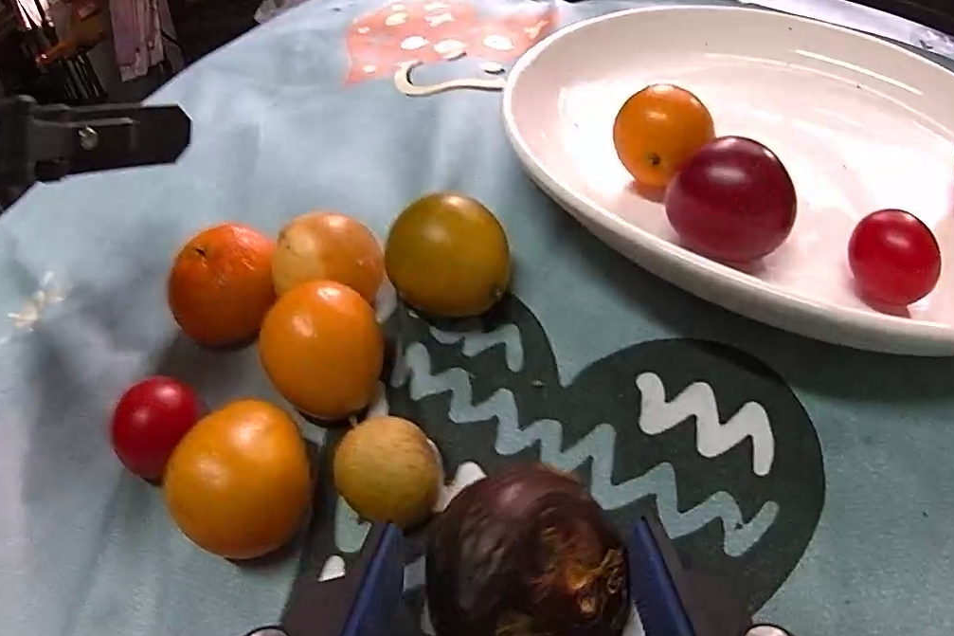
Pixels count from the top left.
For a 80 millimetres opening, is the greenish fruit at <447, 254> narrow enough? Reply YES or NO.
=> YES.
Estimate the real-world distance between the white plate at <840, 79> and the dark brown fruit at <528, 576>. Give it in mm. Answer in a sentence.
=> They're about 307 millimetres apart.
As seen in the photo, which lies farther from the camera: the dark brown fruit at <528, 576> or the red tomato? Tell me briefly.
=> The red tomato, I'd say.
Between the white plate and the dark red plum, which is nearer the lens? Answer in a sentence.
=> The dark red plum is closer to the camera.
